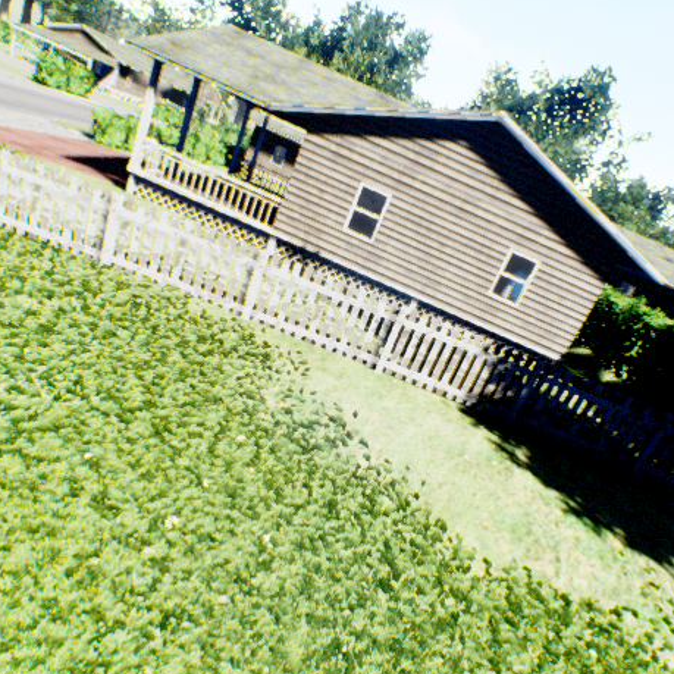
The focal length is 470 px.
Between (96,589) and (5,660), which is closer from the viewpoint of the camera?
(5,660)

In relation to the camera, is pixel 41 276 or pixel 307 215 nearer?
pixel 41 276

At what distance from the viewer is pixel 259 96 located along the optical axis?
14.0 metres

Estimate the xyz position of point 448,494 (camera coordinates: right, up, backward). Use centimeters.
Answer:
(133, -184, -540)

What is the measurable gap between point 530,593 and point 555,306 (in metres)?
11.7

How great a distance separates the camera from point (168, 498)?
12.6 feet

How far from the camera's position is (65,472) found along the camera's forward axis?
3701 mm

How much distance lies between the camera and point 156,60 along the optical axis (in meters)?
14.6

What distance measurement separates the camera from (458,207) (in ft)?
46.2

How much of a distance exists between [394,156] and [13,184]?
9.65m

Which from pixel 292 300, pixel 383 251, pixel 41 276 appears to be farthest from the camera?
pixel 383 251

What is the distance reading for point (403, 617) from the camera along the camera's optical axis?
361 centimetres

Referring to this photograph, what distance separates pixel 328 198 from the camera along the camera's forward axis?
48.5 ft

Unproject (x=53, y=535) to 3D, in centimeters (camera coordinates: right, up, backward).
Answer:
(-181, -128, -318)

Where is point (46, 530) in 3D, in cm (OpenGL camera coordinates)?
(-189, -128, -324)

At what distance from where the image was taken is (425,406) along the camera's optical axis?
7477 millimetres

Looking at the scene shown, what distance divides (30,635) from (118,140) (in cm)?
2931

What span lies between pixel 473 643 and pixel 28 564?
124 inches

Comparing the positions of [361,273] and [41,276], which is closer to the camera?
[41,276]

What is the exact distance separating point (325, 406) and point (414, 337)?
91.2 inches

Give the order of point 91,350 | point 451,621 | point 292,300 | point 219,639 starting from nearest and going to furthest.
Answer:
point 219,639 < point 451,621 < point 91,350 < point 292,300

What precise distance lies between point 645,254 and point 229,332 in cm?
3056

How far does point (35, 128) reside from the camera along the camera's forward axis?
24.1 m
